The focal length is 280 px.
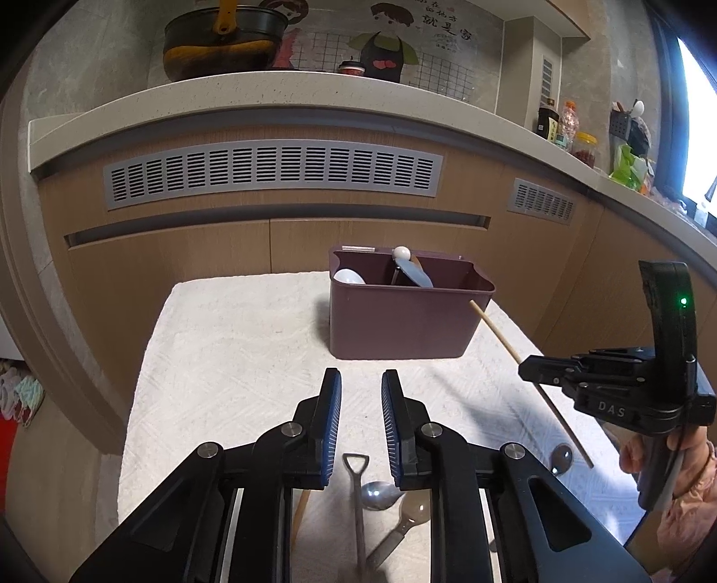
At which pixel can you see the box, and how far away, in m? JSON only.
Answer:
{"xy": [403, 323], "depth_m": 0.297}

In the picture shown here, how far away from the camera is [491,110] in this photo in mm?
880

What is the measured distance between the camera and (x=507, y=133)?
1.286ft

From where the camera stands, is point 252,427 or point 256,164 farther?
point 256,164

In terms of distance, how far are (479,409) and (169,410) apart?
1.106 feet

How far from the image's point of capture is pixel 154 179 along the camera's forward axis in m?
0.31

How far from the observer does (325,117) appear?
0.34m

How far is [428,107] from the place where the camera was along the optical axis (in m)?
0.34

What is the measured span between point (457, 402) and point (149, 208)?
0.53m

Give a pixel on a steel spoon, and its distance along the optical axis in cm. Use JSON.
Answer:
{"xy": [379, 489], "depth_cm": 19.6}

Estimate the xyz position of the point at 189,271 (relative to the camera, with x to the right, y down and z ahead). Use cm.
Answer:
(-30.2, -5.7, 42.1)

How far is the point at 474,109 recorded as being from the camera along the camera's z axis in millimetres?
356

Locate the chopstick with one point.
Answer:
(495, 330)

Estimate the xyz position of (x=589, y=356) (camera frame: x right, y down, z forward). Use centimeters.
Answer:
(20.4, 4.7, 17.9)

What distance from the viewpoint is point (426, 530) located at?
16.5 cm

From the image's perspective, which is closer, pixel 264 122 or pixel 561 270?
pixel 264 122

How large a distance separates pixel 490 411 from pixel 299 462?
275 millimetres

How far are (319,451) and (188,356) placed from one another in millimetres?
286

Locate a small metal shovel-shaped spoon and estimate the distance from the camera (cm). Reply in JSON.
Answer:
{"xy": [357, 485], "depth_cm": 19.9}

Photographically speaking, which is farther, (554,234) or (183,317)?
(554,234)

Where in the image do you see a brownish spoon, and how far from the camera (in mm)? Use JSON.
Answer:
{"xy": [415, 514], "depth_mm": 177}

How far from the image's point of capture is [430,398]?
0.29 meters
